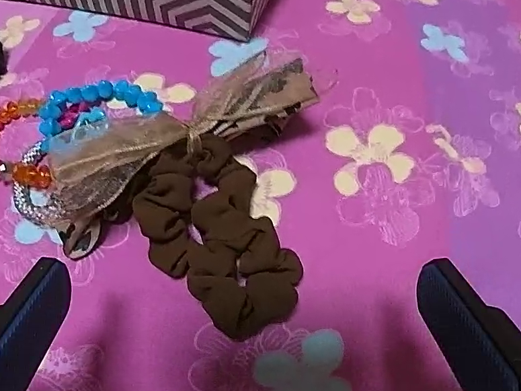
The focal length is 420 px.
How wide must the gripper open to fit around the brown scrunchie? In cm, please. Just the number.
4.3
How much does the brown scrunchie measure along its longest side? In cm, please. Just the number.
7.8
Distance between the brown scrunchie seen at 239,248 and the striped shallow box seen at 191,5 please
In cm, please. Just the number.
15.5
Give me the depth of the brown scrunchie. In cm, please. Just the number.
14.7
